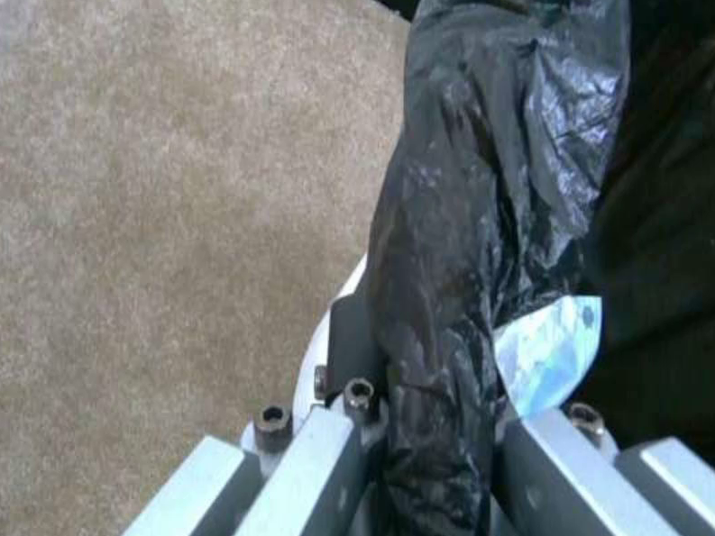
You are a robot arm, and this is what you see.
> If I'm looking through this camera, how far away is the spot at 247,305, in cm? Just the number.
44.1
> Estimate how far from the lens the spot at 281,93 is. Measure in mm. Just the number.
527
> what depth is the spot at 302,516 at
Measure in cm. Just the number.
7.0
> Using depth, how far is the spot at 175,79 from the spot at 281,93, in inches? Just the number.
4.6
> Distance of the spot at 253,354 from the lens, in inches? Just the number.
16.9
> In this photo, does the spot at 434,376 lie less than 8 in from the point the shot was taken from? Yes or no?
yes
